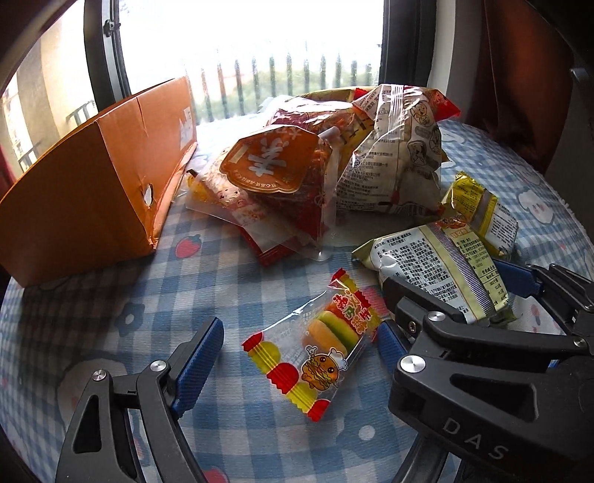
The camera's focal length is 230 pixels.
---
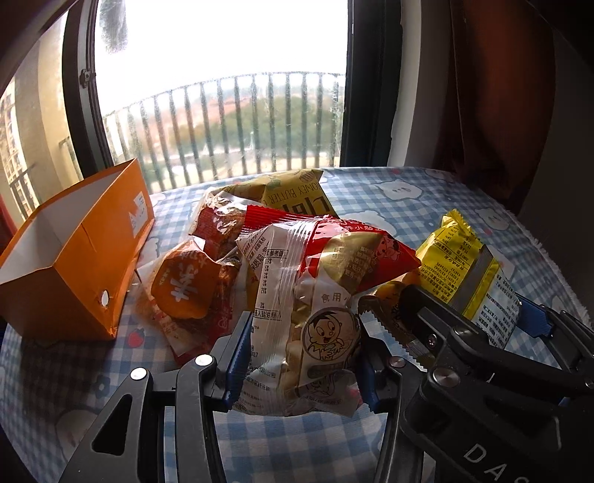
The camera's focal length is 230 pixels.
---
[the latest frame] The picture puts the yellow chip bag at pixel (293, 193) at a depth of 227 millimeters.
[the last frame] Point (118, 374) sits 152 millimeters from the camera.
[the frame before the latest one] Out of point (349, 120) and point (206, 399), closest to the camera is point (206, 399).
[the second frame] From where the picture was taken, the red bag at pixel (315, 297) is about 83 millimeters away.
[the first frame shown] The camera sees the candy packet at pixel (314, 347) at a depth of 95 millimeters.
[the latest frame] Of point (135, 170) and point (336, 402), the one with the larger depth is point (135, 170).
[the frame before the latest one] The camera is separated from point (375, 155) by 139 millimeters.
